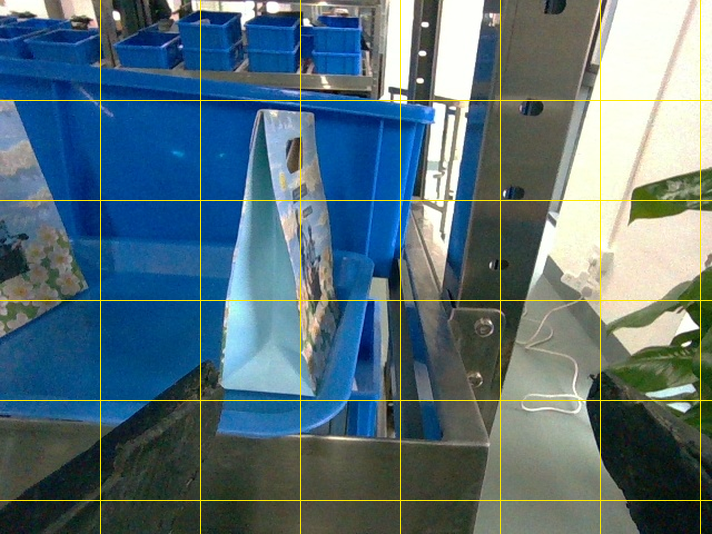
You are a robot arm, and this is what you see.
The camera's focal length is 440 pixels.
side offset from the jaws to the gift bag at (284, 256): 2.1 in to the left
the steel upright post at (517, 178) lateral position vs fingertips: 3.2 in to the right
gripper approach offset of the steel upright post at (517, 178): 7.2 in
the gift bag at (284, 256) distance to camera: 9.4 in
